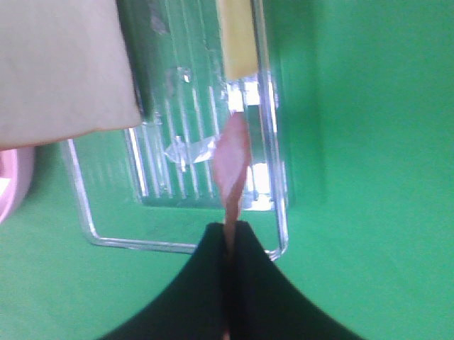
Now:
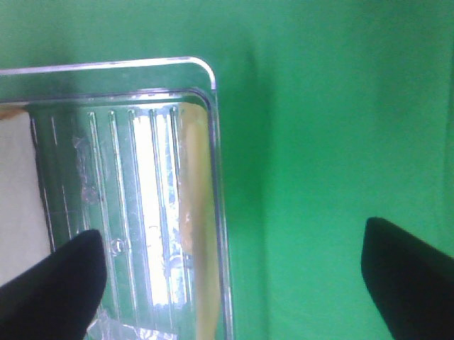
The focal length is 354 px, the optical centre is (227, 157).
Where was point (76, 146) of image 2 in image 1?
out of view
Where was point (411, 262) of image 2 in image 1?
on the gripper
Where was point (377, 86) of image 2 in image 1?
out of view
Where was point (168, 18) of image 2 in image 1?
out of view
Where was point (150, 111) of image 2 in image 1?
out of view
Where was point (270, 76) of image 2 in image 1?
out of view
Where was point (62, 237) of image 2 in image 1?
on the gripper
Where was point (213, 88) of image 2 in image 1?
out of view
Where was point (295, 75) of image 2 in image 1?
out of view
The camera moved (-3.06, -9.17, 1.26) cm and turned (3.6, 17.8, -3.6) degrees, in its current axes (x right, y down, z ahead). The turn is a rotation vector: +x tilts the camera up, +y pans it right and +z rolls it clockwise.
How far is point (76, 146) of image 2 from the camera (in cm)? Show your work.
Match in image 1: out of view, so can't triangulate
Depth ~ 19.8 cm
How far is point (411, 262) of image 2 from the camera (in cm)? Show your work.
Match in image 1: it moves with the camera, so can't triangulate
Depth ~ 9.4 cm
